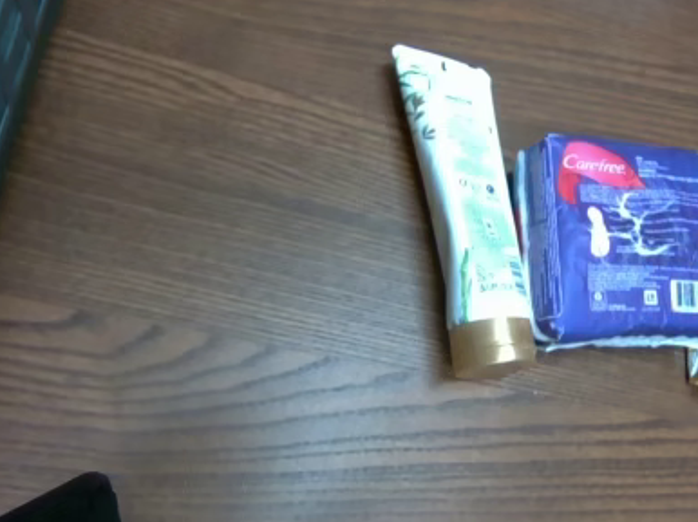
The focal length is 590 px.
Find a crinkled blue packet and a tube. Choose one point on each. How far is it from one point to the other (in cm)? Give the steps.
Crinkled blue packet: pixel (617, 197), depth ≈ 34.8 cm
Tube: pixel (443, 87), depth ≈ 36.7 cm
Gap in the image plane ≈ 12.5 cm
Depth gap = 36.7 - 34.8 = 1.9 cm
Total distance = √(gap in the image plane² + depth gap²) = √(12.5² + 1.9²) = 12.6 cm
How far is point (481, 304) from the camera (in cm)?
32.3
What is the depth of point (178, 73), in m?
0.353
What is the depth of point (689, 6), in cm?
48.5
